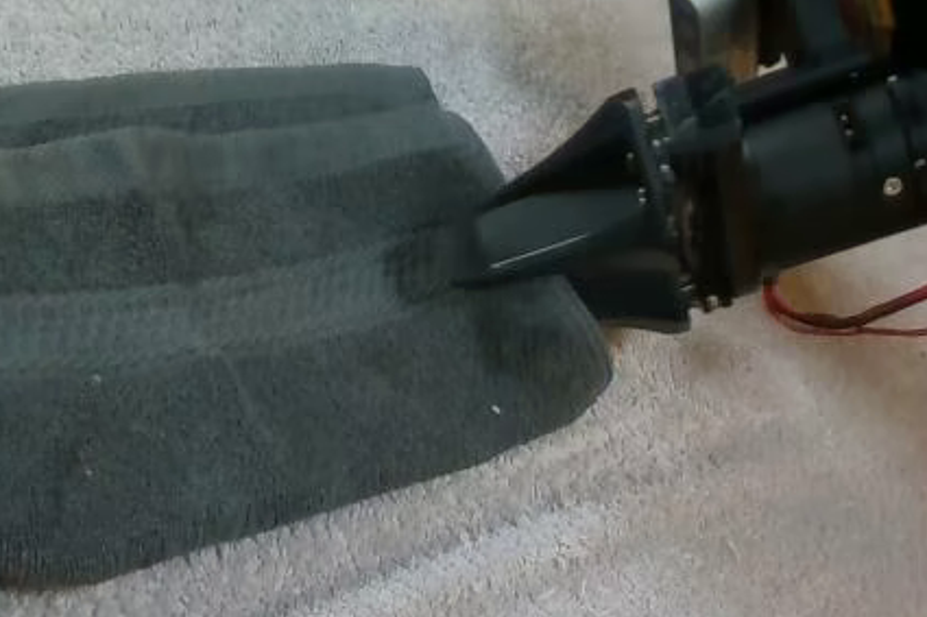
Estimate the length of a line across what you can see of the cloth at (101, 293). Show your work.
Real size ≈ 11.9 cm
Endpoints: (39, 87), (180, 552)
Size in the image = √((180 − 39)² + (552 − 87)²) = 486 px
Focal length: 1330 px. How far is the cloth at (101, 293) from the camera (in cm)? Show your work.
Distance from the camera = focal length × real size / size in the image = 1330 × 11.9 / 486 = 32.6 cm
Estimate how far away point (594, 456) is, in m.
0.386
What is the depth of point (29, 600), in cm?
28.5
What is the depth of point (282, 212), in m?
0.357
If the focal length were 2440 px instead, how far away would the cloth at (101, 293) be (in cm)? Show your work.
Distance from the camera = focal length × real size / size in the image = 2440 × 11.9 / 486 = 59.7 cm
